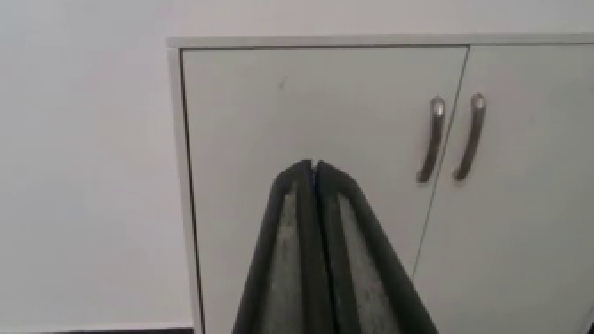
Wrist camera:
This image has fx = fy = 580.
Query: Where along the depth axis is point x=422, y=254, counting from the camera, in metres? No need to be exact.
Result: It's roughly 0.67 m from the lens.
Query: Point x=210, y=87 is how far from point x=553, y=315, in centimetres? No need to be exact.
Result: Around 56 cm, point to point.
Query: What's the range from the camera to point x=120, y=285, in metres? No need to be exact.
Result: Around 1.04 m.
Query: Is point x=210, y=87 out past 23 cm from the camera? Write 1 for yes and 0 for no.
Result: 1
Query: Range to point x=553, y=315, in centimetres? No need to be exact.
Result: I'd estimate 77 cm.
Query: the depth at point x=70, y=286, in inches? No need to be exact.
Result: 40 in from the camera.
